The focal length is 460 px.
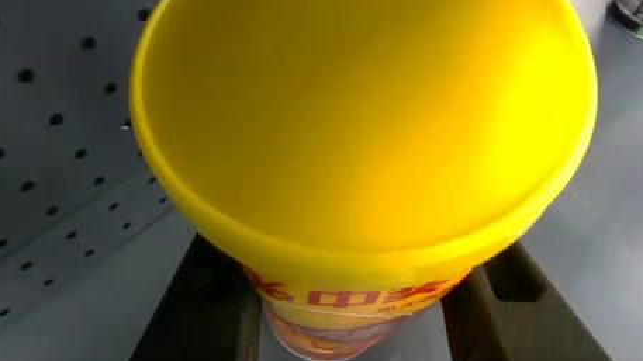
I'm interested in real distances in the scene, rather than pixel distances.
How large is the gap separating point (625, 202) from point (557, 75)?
0.956 feet

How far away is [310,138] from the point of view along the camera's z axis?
62mm

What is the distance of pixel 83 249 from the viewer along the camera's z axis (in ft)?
0.852

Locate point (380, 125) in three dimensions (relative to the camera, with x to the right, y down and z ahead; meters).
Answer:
(0.008, -0.007, 0.062)

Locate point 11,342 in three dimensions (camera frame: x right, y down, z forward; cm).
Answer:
(-17.2, 9.0, 24.7)

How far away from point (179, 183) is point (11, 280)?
23.6cm

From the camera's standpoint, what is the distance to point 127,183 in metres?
0.255

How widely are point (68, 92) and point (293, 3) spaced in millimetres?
169

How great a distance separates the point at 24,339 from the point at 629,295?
1.137 ft

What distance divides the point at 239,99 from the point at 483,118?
34 mm

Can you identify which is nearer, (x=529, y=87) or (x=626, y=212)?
(x=529, y=87)

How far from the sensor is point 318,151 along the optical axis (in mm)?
61

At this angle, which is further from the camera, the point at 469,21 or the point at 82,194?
the point at 82,194

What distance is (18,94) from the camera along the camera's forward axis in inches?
7.28

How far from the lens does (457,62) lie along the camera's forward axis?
0.066 m

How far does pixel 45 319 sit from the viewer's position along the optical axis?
25.5cm

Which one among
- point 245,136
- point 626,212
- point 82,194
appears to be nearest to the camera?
point 245,136

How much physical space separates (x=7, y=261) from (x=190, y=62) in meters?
0.224

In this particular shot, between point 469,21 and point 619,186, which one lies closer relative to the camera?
point 469,21

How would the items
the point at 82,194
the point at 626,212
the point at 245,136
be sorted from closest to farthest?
the point at 245,136
the point at 82,194
the point at 626,212

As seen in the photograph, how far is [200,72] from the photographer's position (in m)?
0.066

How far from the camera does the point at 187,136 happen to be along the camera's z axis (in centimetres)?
6.2

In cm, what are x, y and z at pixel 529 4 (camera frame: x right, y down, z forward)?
(3.2, -2.7, 7.0)
